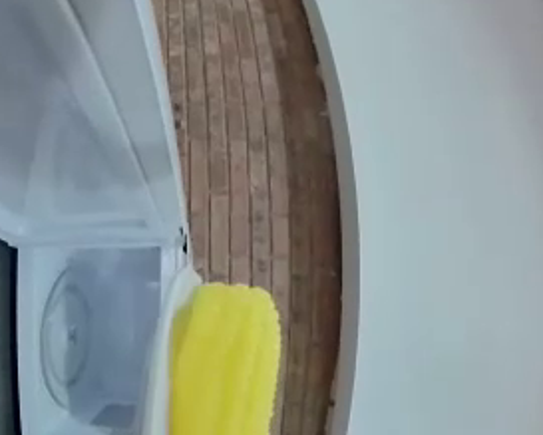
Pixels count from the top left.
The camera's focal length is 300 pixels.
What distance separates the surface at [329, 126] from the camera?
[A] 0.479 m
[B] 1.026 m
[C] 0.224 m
[B]
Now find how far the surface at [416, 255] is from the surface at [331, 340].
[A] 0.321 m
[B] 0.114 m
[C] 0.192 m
[A]
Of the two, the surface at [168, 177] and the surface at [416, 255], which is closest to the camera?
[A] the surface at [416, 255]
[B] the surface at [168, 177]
[B]
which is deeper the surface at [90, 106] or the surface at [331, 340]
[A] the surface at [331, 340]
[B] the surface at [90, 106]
[A]
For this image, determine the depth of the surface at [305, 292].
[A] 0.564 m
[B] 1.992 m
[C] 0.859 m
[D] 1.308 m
[C]
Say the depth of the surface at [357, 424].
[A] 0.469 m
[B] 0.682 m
[B]
